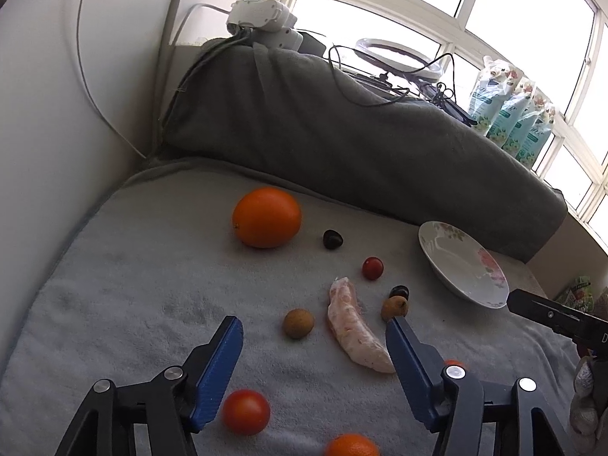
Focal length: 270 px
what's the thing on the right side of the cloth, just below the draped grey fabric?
it's a white plate with a floral pattern.
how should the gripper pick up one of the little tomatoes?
gently, so it doesn't get squashed
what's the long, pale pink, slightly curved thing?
looks like a sausage
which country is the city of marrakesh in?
morocco
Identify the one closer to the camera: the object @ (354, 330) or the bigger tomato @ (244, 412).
The bigger tomato
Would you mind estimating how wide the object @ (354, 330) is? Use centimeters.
Roughly 3.0 cm
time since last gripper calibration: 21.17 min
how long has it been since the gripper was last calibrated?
it's been 21.17 minutes since the last gripper calibration.
